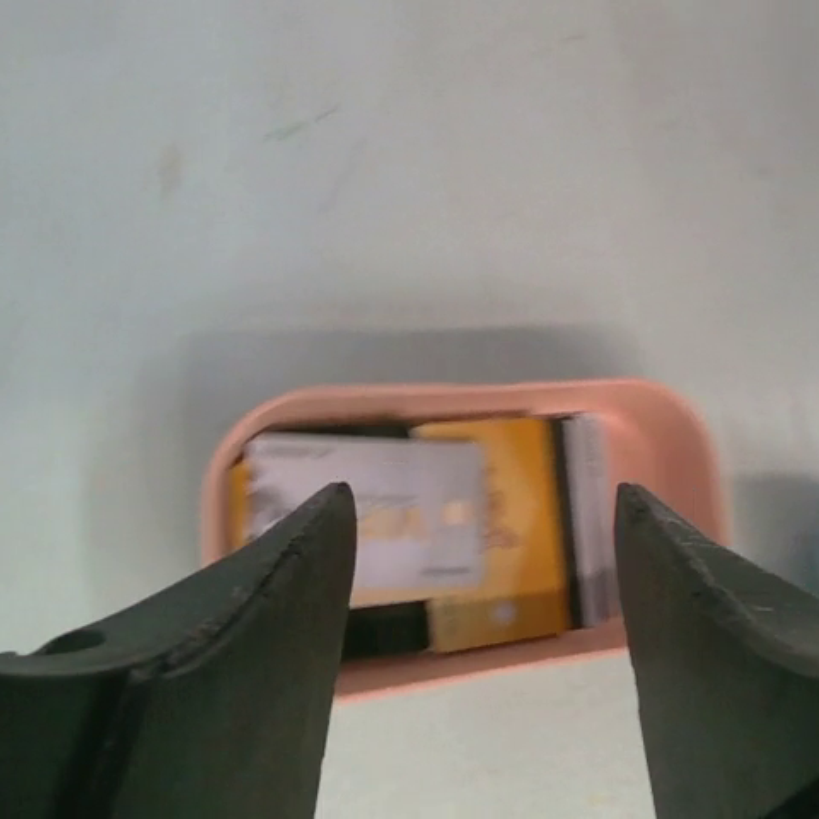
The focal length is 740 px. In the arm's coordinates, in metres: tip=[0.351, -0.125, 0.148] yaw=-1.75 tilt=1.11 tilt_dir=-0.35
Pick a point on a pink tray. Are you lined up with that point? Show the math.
Pink tray: pixel (661, 447)
Going straight down, the gripper lands at: (376, 526)
Gap right in the picture ≈ 0.120 m
Gap up in the picture ≈ 0.033 m
Picture right, in the arm's axes = (cos(yaw), sin(yaw)) = (cos(-1.75), sin(-1.75)) = (-0.178, -0.984)
Picture up, in the arm's axes = (-sin(yaw), cos(yaw)) = (0.984, -0.178)
Move = gap right × picture right + gap up × picture up = 0.120 × (-0.178, -0.984) + 0.033 × (0.984, -0.178) = (0.011, -0.124) m
Goal = tip + move = (0.351, -0.125) + (0.011, -0.124) = (0.362, -0.249) m
Distance to move = √(0.011² + (-0.124)²) = 0.124 m
Lined up (within 0.02 m)? 0.124 ≥ 0.02, so no
